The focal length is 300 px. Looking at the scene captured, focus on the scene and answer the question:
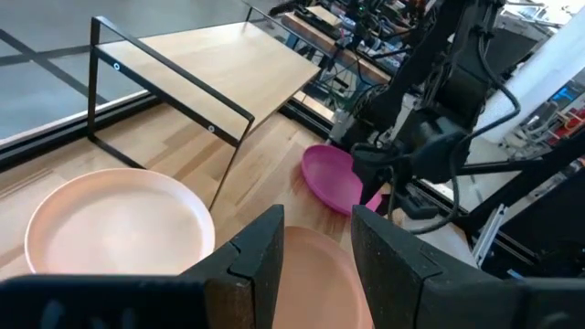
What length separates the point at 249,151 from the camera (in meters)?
0.58

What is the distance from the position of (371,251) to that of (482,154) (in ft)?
15.90

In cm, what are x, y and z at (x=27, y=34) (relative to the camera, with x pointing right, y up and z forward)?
(-166.5, 83.0, 183.3)

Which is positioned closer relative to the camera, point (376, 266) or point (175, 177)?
point (376, 266)

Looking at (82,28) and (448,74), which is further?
(82,28)

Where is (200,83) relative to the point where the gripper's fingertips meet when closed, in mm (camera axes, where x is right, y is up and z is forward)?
(-109, 107, 201)

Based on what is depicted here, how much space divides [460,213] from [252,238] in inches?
32.56

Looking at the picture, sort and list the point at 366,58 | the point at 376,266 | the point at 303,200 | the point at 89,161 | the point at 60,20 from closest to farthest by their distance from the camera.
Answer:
1. the point at 376,266
2. the point at 89,161
3. the point at 303,200
4. the point at 366,58
5. the point at 60,20

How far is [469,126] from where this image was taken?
407 millimetres

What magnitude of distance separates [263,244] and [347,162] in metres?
0.63

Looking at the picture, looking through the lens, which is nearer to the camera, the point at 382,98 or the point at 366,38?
the point at 382,98

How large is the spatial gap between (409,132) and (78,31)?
2578mm

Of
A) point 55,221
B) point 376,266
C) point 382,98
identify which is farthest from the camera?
point 382,98

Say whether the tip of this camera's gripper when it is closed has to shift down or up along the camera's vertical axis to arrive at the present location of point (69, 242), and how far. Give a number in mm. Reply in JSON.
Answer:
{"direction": "down", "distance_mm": 62}

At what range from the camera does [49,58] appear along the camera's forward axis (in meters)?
1.77

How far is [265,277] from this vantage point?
0.226 feet

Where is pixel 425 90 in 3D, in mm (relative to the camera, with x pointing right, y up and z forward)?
(195, 113, 438)

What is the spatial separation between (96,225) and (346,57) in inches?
62.85

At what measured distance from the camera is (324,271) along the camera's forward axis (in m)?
0.45

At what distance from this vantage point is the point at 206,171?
48.3 centimetres

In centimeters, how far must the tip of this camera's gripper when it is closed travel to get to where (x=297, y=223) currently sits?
39.3

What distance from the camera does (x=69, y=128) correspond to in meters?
0.40

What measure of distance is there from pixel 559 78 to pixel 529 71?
0.34 m

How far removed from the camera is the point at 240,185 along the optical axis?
19.61 inches

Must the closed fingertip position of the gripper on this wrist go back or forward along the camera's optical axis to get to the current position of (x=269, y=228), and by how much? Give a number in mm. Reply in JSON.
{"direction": "back", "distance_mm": 27}

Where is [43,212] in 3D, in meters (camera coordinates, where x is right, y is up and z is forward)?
(-0.265, -0.048, 0.309)

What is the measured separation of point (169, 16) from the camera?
3.00m
